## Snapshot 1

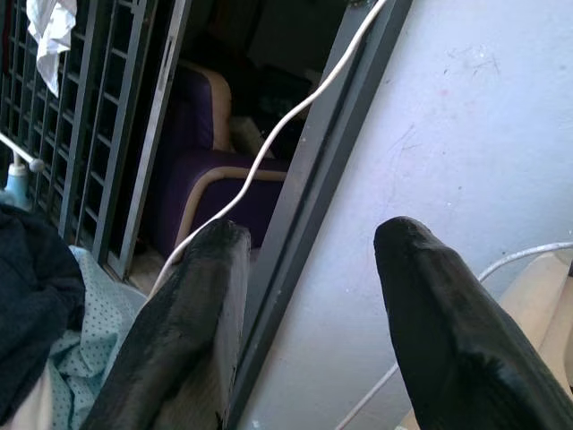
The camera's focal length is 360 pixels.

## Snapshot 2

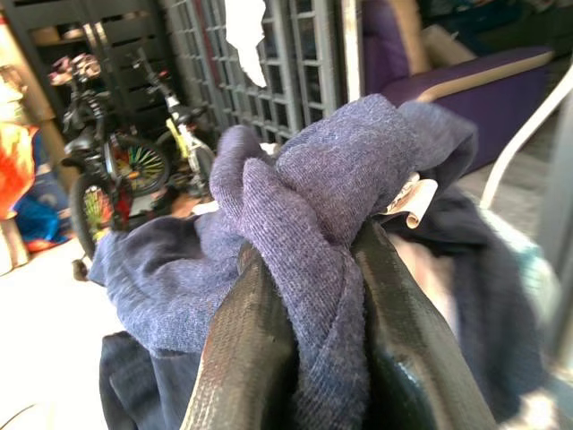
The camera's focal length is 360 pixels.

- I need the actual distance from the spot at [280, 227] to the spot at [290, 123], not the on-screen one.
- Around 1272 mm.
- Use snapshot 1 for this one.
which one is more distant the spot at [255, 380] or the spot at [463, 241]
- The spot at [255, 380].
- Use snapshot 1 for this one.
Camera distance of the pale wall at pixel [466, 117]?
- Around 550 mm.
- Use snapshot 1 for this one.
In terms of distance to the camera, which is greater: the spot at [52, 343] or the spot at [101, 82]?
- The spot at [101, 82].
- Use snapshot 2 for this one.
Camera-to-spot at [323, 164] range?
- Around 80 mm.
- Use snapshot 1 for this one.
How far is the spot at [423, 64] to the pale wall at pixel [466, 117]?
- Around 112 mm.
